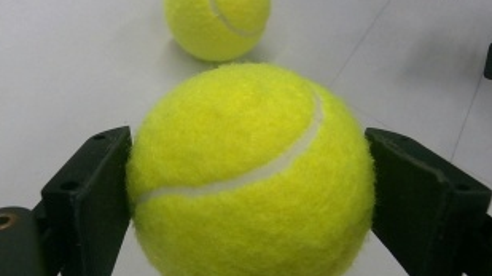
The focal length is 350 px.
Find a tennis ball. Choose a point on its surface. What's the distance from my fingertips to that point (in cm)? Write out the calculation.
Where the fingertips would meet: pixel (239, 166), depth: about 10.8 cm
Tennis ball: pixel (250, 174), depth: about 7.7 cm
Forward = object depth - fingertip depth = 7.7 - 10.8 = -3.1 cm
Right of the fingertips: about 0.1 cm
Down from the fingertips: about 0.3 cm
Total distance = sqrt(forward^2 + right^2 + down^2) = sqrt((-3.1)^2 + 0.1^2 + 0.3^2) = 3.1 cm
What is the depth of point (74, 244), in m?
0.078
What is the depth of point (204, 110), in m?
0.084
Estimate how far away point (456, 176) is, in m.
0.080
